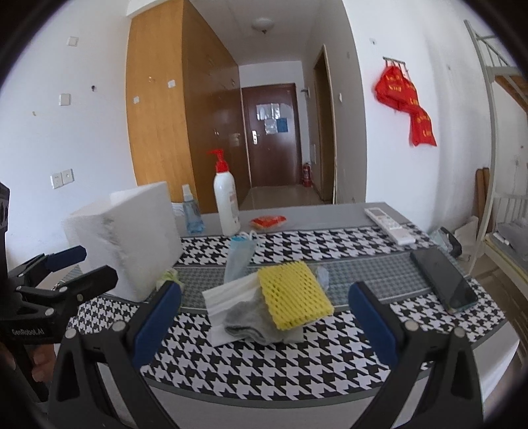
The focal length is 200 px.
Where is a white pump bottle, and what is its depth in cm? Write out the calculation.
Location: (226, 201)
Endpoints: (214, 194), (236, 191)
Apparent size = sqrt((236 - 214)**2 + (194 - 191)**2) = 22 px
True size ~ 5.0 cm
Depth = focal length * true size / apparent size = 200 * 5.0 / 22 = 45.5 cm
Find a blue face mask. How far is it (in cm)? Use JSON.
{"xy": [239, 257], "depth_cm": 27.2}
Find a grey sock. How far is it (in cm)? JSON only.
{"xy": [249, 322], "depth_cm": 20.8}
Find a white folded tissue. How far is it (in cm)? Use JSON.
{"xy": [228, 294], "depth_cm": 25.9}
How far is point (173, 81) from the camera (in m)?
1.134
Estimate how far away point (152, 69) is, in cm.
107.5
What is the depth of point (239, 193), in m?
3.027
